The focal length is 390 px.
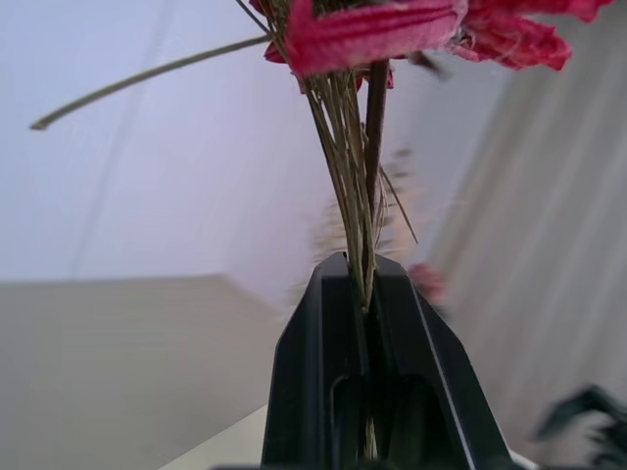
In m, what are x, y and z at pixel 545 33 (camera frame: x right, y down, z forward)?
(0.046, -0.041, 0.075)

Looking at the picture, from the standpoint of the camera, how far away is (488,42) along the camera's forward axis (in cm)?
7.4

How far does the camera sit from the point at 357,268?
0.244 feet

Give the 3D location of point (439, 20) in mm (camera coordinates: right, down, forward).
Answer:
(20, -36, 62)

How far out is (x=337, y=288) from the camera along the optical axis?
0.07m

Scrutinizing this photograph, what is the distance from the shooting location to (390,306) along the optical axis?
6.8cm

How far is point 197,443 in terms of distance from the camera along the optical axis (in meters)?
0.41

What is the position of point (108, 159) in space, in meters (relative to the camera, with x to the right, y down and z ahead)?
(-0.333, -0.128, 0.614)

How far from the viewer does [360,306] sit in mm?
69

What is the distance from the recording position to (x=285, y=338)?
0.220 ft

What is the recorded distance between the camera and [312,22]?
60mm

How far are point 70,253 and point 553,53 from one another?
0.71 m

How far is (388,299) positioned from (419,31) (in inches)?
1.78

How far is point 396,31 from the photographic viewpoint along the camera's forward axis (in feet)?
0.20

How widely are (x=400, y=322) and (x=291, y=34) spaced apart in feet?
0.17
